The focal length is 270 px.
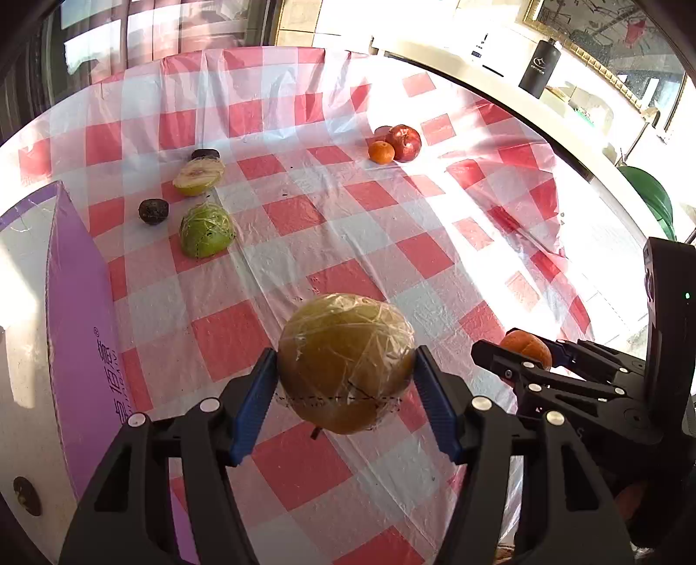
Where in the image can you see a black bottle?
(540, 68)

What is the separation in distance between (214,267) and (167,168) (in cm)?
19.9

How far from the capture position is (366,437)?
180 millimetres

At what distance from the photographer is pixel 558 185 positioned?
310 millimetres

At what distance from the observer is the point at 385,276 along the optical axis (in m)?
0.269

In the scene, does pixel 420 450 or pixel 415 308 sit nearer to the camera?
pixel 420 450

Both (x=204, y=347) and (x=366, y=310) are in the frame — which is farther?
(x=204, y=347)

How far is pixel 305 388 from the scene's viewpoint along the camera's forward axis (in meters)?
0.095

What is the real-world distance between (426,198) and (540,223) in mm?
200

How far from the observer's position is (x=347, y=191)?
335 mm

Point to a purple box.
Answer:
[83, 330]

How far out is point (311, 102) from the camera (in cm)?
36.4

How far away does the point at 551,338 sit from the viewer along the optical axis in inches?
11.05

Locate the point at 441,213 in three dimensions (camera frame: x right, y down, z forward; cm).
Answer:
(13.6, -10.5, 35.9)

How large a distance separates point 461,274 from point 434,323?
0.281 ft

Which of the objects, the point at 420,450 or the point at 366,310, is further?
the point at 420,450

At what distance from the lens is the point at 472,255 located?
0.324 m

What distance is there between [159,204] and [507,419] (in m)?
0.332

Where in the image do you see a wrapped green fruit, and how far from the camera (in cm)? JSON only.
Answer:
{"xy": [207, 230], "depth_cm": 21.9}

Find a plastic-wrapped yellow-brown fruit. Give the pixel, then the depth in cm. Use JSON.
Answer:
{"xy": [346, 361], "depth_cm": 9.3}

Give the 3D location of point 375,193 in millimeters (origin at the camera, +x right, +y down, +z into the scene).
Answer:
(39, -127, 348)
